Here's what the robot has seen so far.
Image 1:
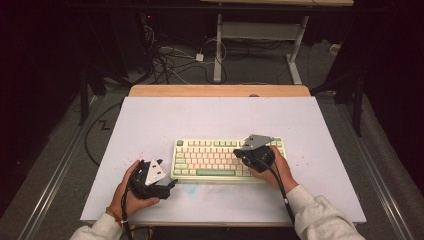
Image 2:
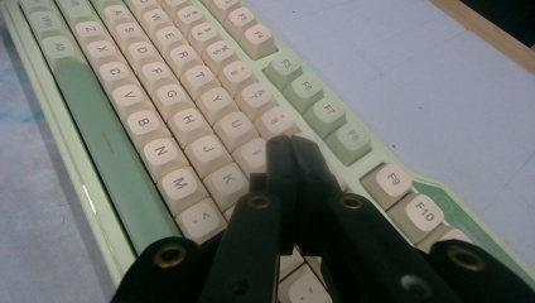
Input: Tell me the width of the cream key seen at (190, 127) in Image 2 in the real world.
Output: 0.6 in
